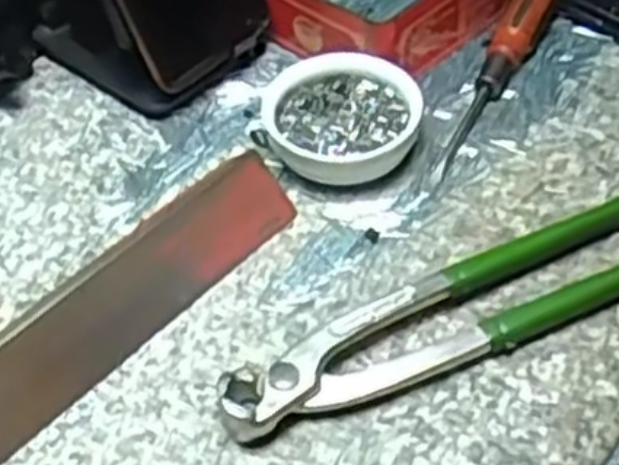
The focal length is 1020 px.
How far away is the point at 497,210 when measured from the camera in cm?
46.3

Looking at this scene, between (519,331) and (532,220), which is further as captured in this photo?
(532,220)

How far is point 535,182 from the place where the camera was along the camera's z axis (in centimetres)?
47.2

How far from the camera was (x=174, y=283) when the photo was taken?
0.434 meters

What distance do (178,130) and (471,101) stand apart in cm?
14.7

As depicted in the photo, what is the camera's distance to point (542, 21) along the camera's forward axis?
1.758ft

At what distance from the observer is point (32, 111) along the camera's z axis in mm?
525

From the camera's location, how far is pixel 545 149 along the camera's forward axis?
1.601 feet

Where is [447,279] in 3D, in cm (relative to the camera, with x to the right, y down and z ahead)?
(5.6, 1.8, 42.0)

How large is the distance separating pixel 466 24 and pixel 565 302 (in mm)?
187

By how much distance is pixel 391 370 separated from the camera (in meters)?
0.402

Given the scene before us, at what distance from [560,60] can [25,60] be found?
0.932ft

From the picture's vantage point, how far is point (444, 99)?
516 mm

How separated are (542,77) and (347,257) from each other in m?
0.158

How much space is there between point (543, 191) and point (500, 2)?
0.132 meters

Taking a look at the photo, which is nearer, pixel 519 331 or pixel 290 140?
pixel 519 331

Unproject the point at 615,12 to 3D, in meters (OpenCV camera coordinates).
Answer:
(0.163, -0.117, 0.541)

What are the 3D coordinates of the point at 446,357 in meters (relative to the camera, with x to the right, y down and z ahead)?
(0.053, 0.048, 0.406)

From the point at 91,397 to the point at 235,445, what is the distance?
6.2 centimetres

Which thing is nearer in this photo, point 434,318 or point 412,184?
point 434,318

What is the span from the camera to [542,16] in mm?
532
